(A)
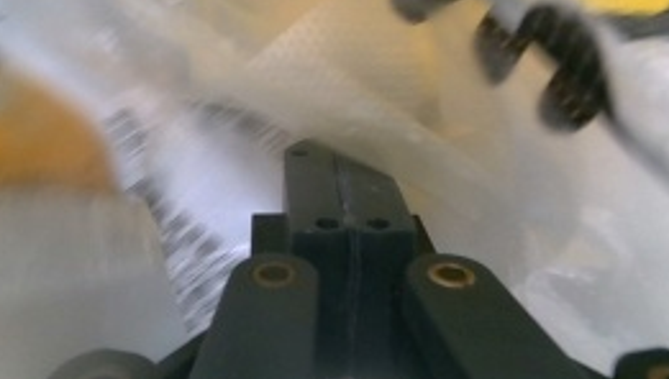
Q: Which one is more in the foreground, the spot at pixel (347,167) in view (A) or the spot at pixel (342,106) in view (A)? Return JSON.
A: {"estimate": "spot at pixel (347,167) in view (A)"}
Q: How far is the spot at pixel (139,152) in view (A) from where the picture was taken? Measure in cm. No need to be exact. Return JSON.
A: {"estimate_cm": 15}
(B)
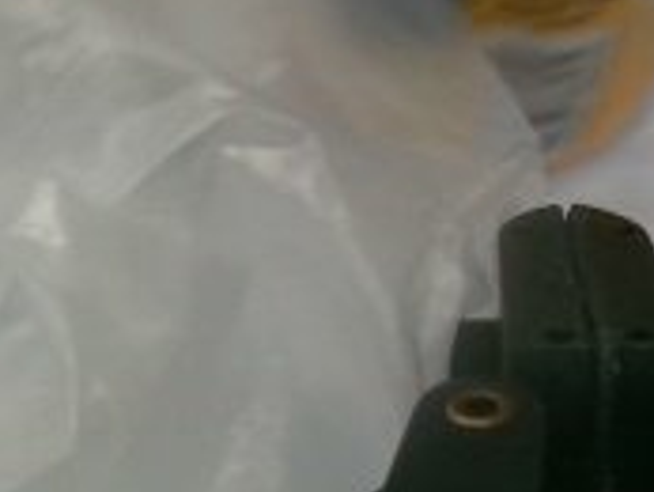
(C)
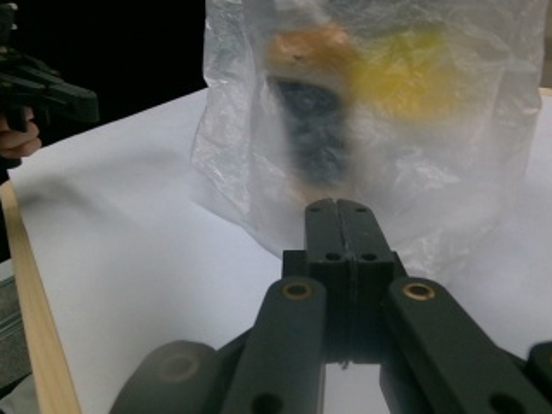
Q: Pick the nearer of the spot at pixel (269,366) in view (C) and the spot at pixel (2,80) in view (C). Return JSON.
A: {"estimate": "spot at pixel (269,366) in view (C)"}
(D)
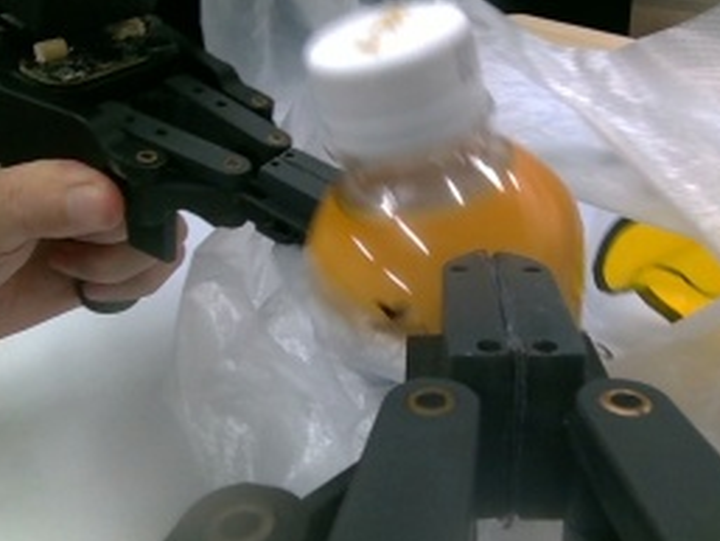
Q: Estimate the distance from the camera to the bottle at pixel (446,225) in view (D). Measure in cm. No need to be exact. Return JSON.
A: {"estimate_cm": 10}
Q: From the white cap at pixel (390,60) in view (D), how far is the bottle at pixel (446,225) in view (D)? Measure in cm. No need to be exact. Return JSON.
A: {"estimate_cm": 3}
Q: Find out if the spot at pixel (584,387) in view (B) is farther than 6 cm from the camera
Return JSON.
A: {"estimate": true}
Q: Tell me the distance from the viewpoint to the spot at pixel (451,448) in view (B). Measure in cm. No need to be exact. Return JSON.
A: {"estimate_cm": 7}
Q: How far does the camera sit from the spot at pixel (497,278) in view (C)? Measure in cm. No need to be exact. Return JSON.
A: {"estimate_cm": 21}
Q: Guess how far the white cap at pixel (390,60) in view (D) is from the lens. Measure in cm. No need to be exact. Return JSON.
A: {"estimate_cm": 10}
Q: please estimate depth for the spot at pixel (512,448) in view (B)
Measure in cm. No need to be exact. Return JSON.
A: {"estimate_cm": 6}
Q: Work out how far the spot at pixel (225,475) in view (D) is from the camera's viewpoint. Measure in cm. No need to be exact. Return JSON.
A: {"estimate_cm": 25}
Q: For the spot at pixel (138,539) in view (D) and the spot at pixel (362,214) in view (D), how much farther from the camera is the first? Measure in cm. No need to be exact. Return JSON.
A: {"estimate_cm": 13}
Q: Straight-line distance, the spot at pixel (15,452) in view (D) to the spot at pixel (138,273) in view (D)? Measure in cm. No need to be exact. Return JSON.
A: {"estimate_cm": 12}
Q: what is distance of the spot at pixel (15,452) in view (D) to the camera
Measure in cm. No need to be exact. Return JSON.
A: {"estimate_cm": 30}
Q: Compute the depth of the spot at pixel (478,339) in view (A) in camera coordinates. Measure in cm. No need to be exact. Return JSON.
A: {"estimate_cm": 6}
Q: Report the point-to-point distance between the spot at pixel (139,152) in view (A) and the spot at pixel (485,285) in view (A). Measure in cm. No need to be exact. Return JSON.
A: {"estimate_cm": 11}
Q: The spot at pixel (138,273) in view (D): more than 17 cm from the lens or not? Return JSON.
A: {"estimate": true}
